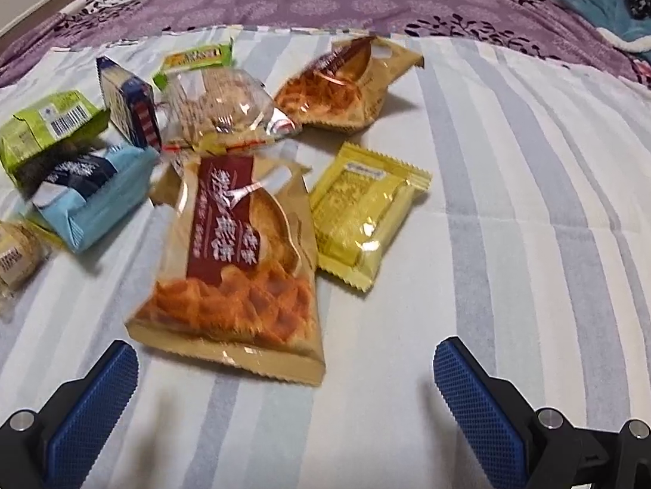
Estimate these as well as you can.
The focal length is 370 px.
If the green packet @ column 46, row 132 tows the gold packet @ column 363, row 197 behind it, which way is the pair heading in the image, right or left?
(a) left
(b) right
a
If a flashlight at the gold packet @ column 363, row 197 were aimed straight at the green packet @ column 46, row 132, which way across the photo would its beam point, left or right?
(a) right
(b) left
b
